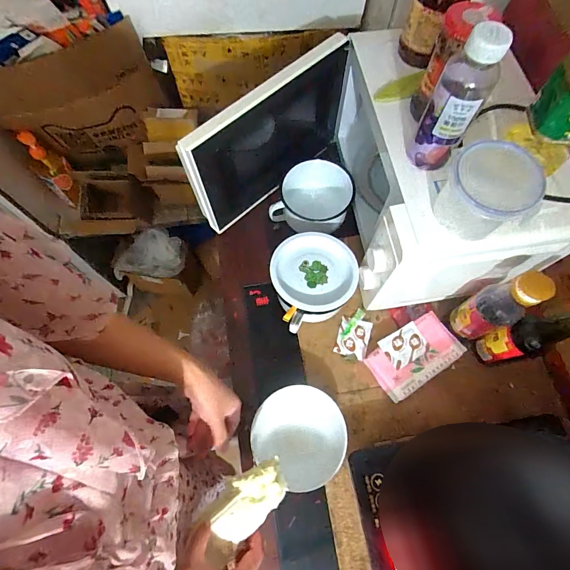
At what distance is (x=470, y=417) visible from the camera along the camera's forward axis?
22.84 inches

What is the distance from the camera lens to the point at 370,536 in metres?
0.513

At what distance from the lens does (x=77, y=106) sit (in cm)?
77.9

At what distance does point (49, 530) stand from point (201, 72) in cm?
89.3

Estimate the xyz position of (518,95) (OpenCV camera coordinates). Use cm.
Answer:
(36.1, -29.3, 53.8)

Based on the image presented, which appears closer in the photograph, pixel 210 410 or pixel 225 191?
pixel 210 410

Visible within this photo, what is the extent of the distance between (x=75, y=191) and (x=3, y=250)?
2.894 feet

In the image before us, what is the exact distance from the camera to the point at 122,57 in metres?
0.749

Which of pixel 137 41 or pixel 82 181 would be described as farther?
pixel 82 181

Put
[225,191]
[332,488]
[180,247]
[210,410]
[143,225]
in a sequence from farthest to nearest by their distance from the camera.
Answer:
1. [180,247]
2. [143,225]
3. [225,191]
4. [332,488]
5. [210,410]

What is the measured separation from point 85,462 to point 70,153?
1003 millimetres

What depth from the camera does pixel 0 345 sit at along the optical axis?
0.638ft

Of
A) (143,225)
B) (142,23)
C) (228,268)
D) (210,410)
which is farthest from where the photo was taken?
(228,268)

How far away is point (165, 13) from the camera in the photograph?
0.690 meters

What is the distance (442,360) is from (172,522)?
48.3 centimetres

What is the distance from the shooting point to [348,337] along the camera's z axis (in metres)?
0.654

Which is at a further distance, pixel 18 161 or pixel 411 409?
pixel 18 161

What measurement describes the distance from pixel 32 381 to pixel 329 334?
0.526 m

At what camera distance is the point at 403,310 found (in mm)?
675

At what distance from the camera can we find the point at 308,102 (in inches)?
26.27

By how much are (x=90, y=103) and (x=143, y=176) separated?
0.194 meters

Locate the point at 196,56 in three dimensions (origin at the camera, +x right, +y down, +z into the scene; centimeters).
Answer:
(-19.9, -51.2, 78.0)

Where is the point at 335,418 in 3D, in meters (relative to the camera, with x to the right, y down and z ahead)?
(0.081, 0.215, 0.558)
